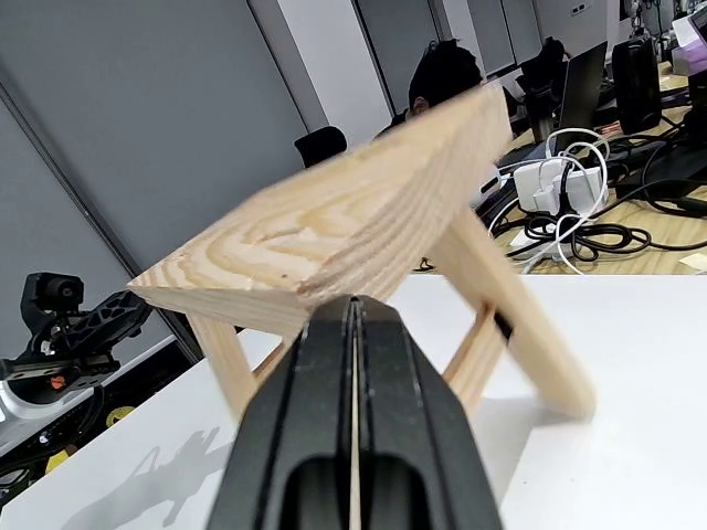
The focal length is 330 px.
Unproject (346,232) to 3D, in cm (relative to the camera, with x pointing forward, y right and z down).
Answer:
(12.2, -0.3, -1.9)

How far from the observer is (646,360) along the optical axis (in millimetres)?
277

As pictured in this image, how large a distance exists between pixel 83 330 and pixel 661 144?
846 mm

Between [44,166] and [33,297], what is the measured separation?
1224 mm

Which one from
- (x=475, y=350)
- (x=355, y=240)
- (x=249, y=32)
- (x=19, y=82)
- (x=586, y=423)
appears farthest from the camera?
(x=249, y=32)

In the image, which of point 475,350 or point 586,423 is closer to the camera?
point 475,350

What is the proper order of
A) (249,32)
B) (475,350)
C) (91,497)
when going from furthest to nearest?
1. (249,32)
2. (91,497)
3. (475,350)

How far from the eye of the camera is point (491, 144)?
0.194 m

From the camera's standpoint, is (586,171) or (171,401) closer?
(586,171)

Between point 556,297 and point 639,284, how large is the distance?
77mm

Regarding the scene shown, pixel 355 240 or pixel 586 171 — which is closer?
pixel 355 240

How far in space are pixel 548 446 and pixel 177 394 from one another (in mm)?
585

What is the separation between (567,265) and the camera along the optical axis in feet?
1.482

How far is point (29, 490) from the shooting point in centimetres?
53.2

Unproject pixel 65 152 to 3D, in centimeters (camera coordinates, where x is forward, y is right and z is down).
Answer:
(118.3, -102.0, -46.8)

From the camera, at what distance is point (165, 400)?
1.993 feet

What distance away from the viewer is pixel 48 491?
506 millimetres

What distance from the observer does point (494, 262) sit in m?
0.203

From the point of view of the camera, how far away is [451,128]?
174 mm

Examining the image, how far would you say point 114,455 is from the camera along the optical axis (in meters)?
0.517

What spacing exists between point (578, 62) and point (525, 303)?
889mm

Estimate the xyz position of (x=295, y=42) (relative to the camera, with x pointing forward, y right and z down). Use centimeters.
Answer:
(156.1, -26.8, -112.7)

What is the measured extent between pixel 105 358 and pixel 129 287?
8.2cm
